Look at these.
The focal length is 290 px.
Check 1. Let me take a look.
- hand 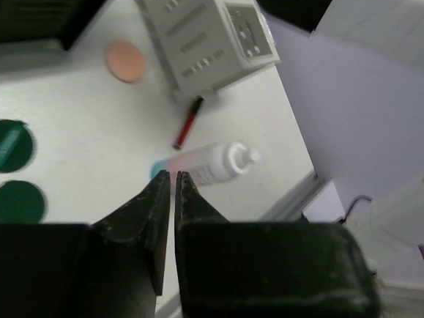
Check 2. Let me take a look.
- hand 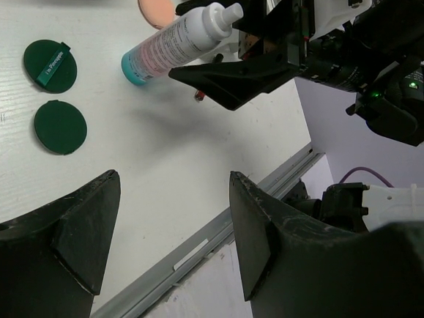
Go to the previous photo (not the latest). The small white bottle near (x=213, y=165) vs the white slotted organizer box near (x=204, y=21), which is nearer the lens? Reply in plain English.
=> The small white bottle near (x=213, y=165) and the white slotted organizer box near (x=204, y=21) differ in depth, and the closer of them is the small white bottle.
